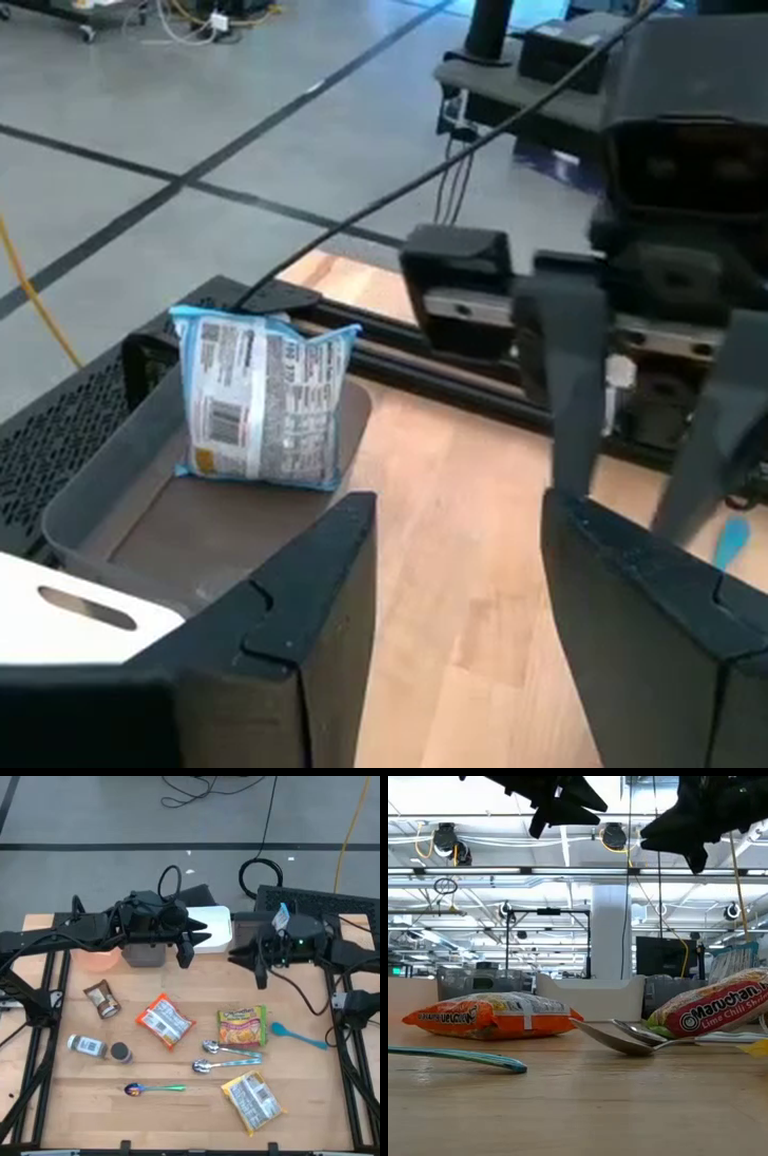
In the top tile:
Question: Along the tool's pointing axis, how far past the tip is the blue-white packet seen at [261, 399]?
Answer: 32.5 centimetres.

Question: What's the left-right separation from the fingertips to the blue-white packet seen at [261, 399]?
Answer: Left: 9.5 centimetres.

